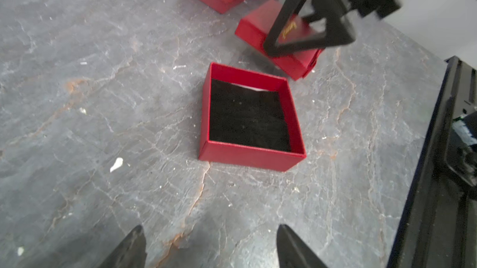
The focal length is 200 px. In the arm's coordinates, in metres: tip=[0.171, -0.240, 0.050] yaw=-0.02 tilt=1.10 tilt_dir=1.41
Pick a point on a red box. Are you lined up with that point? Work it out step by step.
Red box: pixel (228, 153)
Spot straight below the gripper: (191, 241)
Error right in the image ≈ 0.022 m
Error up in the image ≈ 0.054 m
Image right, in the arm's axes = (cos(yaw), sin(yaw)) = (cos(-0.02), sin(-0.02)) = (1.000, -0.020)
Image up, in the arm's axes = (-sin(yaw), cos(yaw)) = (0.020, 1.000)
Move = error right × image right + error up × image up = 0.022 × (1.000, -0.020) + 0.054 × (0.020, 1.000) = (0.023, 0.054) m
Goal = tip + move = (0.171, -0.240) + (0.023, 0.054) = (0.194, -0.186) m
Distance to move = √(0.023² + 0.054²) = 0.059 m
Lined up (within 0.02 m)? 0.059 ≥ 0.02, so no
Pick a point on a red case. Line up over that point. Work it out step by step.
Red case: pixel (297, 64)
Spot straight below the gripper: (191, 241)
Error right in the image ≈ 0.098 m
Error up in the image ≈ 0.153 m
Image right, in the arm's axes = (cos(yaw), sin(yaw)) = (cos(-0.02), sin(-0.02)) = (1.000, -0.020)
Image up, in the arm's axes = (-sin(yaw), cos(yaw)) = (0.020, 1.000)
Move = error right × image right + error up × image up = 0.098 × (1.000, -0.020) + 0.153 × (0.020, 1.000) = (0.101, 0.151) m
Goal = tip + move = (0.171, -0.240) + (0.101, 0.151) = (0.272, -0.089) m
Distance to move = √(0.101² + 0.151²) = 0.182 m
Lined up to begin with (within 0.02 m)? 0.182 ≥ 0.02, so no
